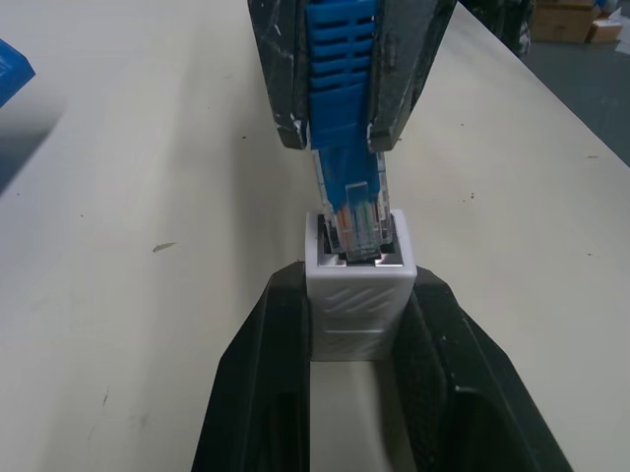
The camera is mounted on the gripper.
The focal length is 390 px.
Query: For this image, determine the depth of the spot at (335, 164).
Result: 6.9 cm.
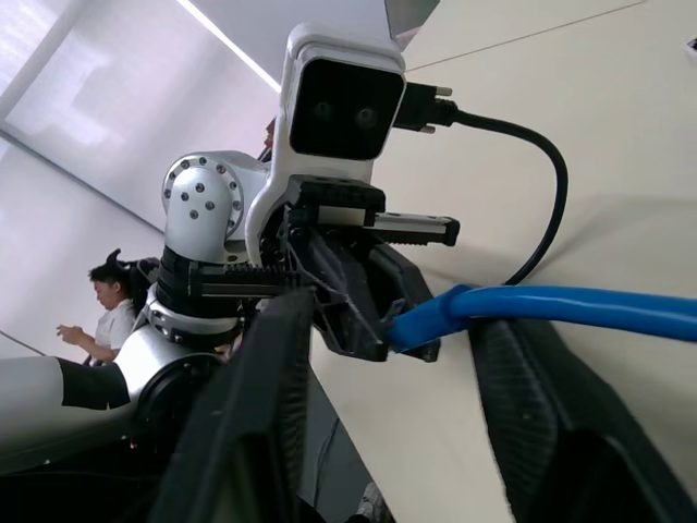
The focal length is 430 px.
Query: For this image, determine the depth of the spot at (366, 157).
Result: 17.0 cm.
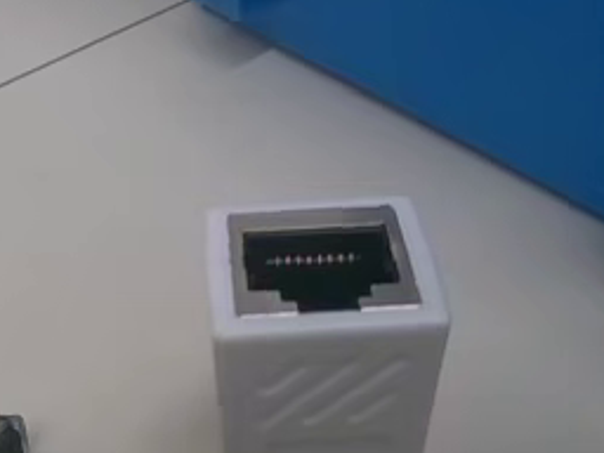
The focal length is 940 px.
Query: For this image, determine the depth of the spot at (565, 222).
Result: 14.4 cm.
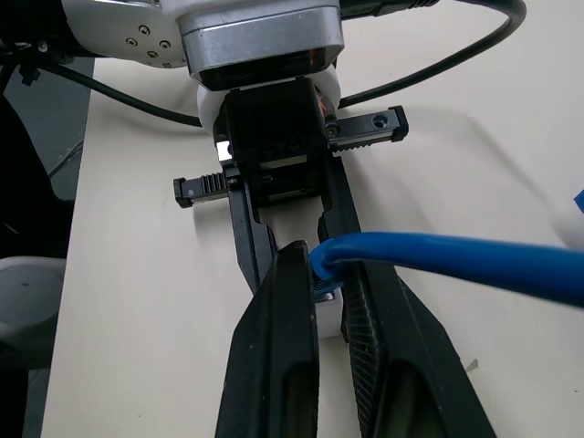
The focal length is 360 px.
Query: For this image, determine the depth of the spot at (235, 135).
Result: 12.9 cm.
